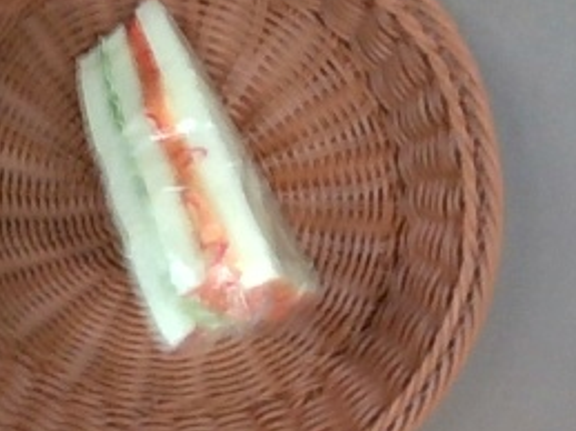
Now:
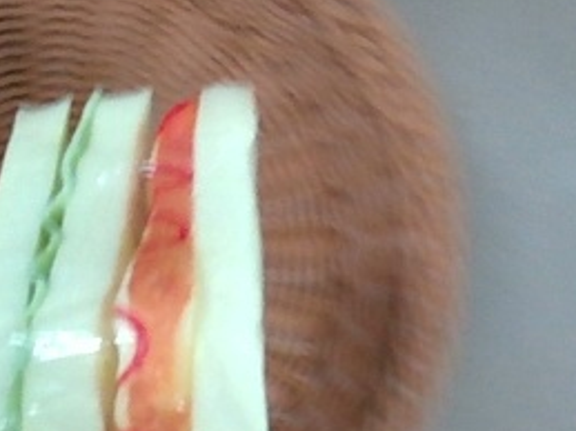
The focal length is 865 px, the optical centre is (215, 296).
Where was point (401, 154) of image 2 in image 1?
[434, 69]
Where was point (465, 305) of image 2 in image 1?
[514, 186]
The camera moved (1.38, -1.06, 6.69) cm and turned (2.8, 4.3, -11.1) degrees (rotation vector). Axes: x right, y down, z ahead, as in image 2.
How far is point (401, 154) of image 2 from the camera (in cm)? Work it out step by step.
In image 1: (434, 69)
Lens distortion: small
Corrected for the turn = (434, 69) rotated by (-2.8, -4.3, 11.1) degrees = (399, 156)
Disparity in x = 399 - 401 = -2 px, too small to triangulate
Depth ≈ 29.7 cm
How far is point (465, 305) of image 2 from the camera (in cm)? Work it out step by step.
In image 1: (514, 186)
Lens distortion: small
Corrected for the turn = (514, 186) rotated by (-2.8, -4.3, 11.1) degrees = (454, 282)
Disparity in y = 282 - 305 = -23 px
Pixels from centre = 282 - 296 = -14 px
Depth = (focal length · move down - pixels from centre · move ahead) / disparity = (865 · (-1.06) - (-14) · 6.69) / (-23) = (-916.9 - (-93.66)) / (-23) = -823.24 / (-23) = 35.8 cm
